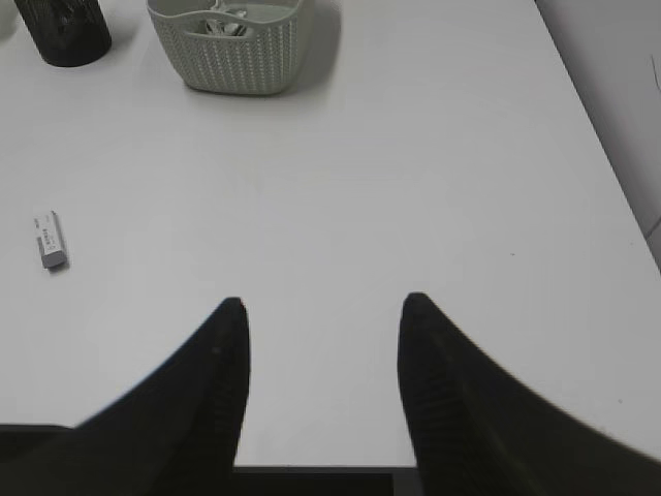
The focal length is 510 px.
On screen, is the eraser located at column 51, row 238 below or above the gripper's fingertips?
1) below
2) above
2)
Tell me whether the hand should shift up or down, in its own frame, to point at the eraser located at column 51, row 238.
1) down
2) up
1)
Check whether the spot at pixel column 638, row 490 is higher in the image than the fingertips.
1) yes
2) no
2)
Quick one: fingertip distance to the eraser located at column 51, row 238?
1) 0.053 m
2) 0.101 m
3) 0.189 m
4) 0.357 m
4)
